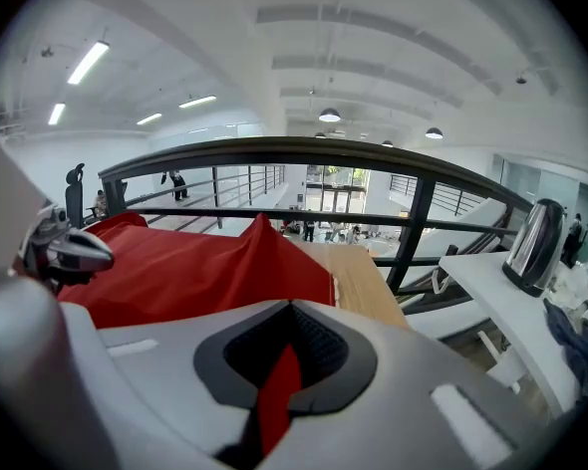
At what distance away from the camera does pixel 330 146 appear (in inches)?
14.84

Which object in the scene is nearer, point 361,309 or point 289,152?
point 361,309

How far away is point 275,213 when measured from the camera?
0.510 m

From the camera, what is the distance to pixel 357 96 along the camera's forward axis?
3.338m

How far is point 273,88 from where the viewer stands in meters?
3.158

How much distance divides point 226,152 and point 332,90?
16.792 ft

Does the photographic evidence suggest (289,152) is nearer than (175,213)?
Yes

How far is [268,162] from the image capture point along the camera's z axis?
41.4 centimetres

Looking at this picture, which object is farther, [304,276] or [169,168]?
[169,168]

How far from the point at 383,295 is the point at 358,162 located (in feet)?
1.176

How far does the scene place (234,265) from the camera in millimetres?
271

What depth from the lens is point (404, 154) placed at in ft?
1.196

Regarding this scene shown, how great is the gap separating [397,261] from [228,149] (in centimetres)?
74.0

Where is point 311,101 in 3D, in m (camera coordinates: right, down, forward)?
(0.586, -4.326, 3.847)

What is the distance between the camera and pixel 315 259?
31.3cm

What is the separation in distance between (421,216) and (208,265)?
676mm

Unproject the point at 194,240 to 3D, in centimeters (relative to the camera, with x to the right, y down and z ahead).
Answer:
(-26.0, 1.7, 35.3)

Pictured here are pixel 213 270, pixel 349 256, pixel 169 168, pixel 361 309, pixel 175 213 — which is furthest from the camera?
pixel 175 213

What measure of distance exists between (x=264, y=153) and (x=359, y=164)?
0.280 m

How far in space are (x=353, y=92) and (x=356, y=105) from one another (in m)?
0.642

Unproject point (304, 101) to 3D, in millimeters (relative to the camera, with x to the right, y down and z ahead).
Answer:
(370, -4457, 3972)

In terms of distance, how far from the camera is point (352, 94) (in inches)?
130.08

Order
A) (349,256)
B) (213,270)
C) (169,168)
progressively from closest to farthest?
(213,270) < (349,256) < (169,168)
